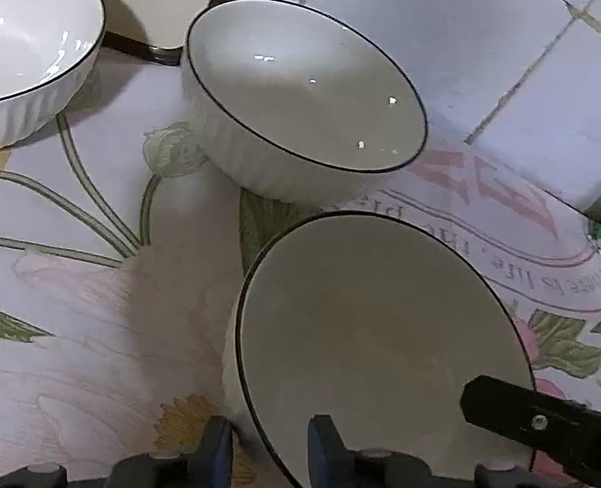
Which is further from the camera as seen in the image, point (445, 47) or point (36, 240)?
point (445, 47)

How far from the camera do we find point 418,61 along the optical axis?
35.1cm

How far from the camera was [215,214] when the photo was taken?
9.98 inches

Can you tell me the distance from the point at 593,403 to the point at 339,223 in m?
0.222

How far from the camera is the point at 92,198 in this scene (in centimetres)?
23.1

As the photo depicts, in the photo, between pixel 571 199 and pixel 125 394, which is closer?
pixel 125 394

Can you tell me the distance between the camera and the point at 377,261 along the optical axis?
197 millimetres

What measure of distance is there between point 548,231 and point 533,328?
0.097 meters

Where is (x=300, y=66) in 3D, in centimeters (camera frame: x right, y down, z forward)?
(0.1, -9.3, 28.2)

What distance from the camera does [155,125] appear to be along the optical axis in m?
0.269

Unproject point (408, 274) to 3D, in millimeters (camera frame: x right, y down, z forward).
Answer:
(39, 11, 199)

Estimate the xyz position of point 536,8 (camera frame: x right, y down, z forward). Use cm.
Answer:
(14.8, -15.0, 30.6)

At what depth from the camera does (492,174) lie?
378mm

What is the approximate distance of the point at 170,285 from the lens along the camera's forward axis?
0.223 metres

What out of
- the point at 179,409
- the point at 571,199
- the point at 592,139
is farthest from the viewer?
the point at 571,199

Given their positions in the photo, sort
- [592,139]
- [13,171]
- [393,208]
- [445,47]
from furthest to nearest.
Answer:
[592,139] > [445,47] > [393,208] > [13,171]

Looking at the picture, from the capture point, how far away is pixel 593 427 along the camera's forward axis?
127 millimetres

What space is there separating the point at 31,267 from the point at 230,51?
0.137m

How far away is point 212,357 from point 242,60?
0.477ft

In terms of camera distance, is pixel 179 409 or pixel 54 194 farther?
pixel 54 194

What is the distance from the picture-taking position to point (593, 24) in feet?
0.997

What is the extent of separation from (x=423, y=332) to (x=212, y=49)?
0.517 feet

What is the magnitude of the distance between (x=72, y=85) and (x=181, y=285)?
0.094 m
